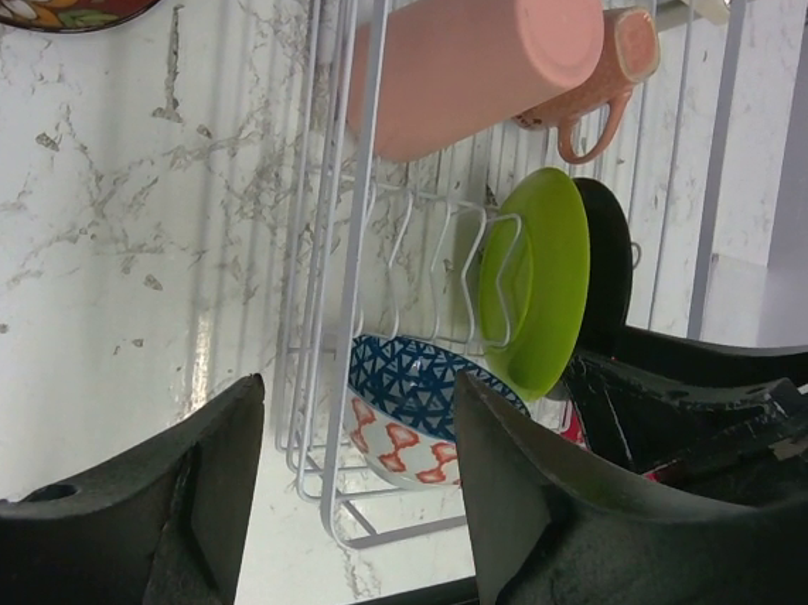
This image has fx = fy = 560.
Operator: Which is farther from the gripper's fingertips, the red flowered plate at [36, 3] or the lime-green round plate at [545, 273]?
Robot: The red flowered plate.
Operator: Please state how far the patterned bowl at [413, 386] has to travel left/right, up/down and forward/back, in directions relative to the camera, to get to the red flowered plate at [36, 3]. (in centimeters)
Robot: Left 18.4 centimetres, up 19.1 centimetres, back 11.6 centimetres.
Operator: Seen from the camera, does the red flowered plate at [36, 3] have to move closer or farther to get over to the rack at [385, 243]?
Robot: Farther.
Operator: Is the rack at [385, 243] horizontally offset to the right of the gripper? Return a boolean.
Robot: True
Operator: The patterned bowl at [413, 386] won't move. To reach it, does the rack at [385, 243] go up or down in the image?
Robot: Down.
